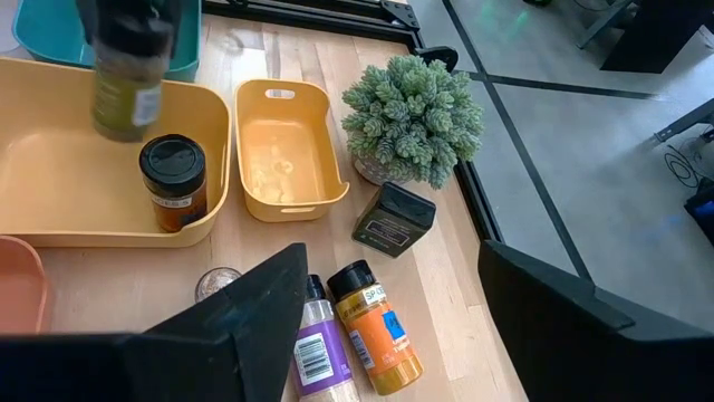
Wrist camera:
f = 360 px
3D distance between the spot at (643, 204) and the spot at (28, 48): 102.0 in.
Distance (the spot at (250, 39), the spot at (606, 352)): 21.2 in.
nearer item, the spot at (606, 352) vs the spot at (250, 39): The spot at (606, 352).
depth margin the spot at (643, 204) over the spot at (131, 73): 70.8 in.
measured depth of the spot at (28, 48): 12.1 in.
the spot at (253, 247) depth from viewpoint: 14.4 in.
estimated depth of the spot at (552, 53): 104.6 in.
